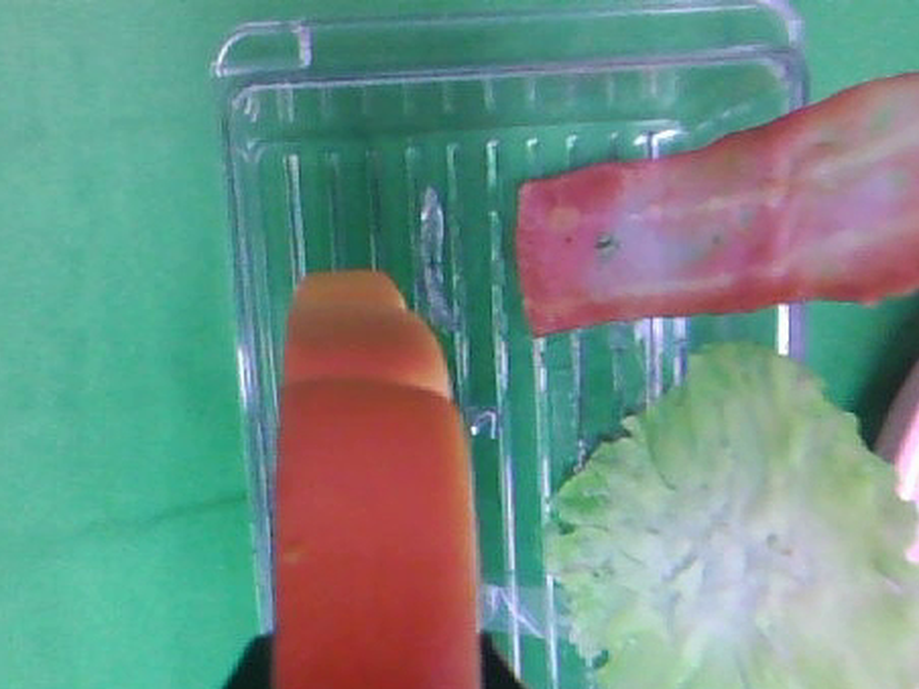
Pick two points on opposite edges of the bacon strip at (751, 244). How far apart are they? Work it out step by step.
Physical span: about 4.4 cm
Edges: (725, 137), (766, 304)
Apparent span = sqrt((766 - 725)^2 + (304 - 137)^2) = 172 px
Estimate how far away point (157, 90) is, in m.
0.259
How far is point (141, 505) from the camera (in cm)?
28.0
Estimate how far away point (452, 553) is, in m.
0.085
